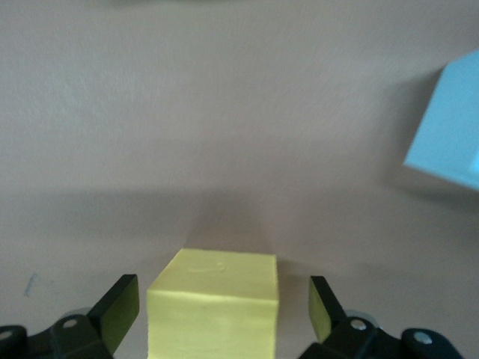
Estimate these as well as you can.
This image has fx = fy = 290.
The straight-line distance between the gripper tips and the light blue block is 13.8 centimetres.
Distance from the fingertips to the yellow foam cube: 4.2 centimetres.
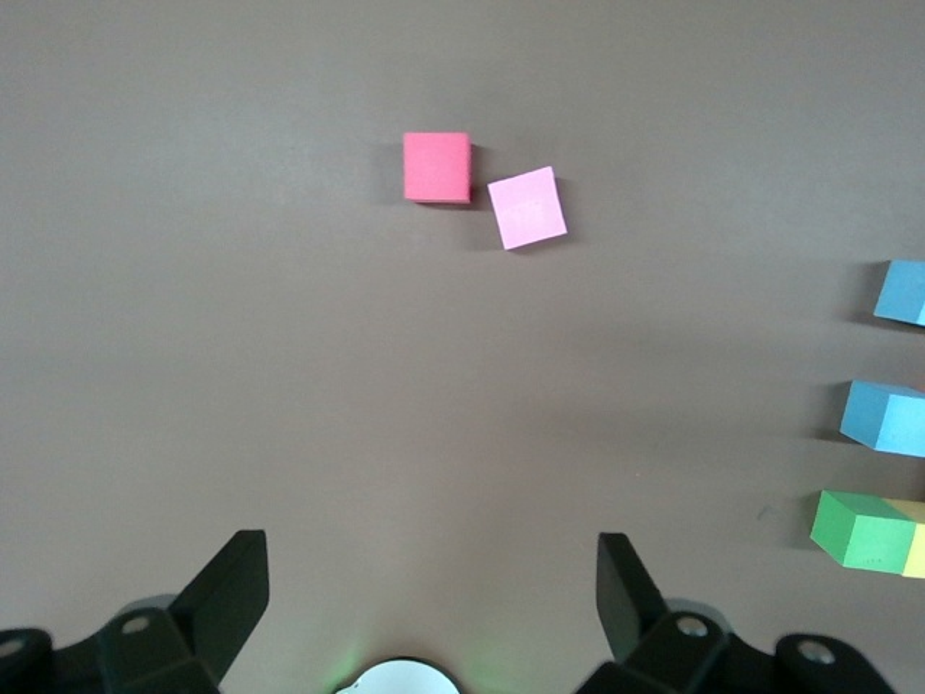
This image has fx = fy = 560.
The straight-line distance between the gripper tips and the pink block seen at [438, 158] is 42.9 centimetres.
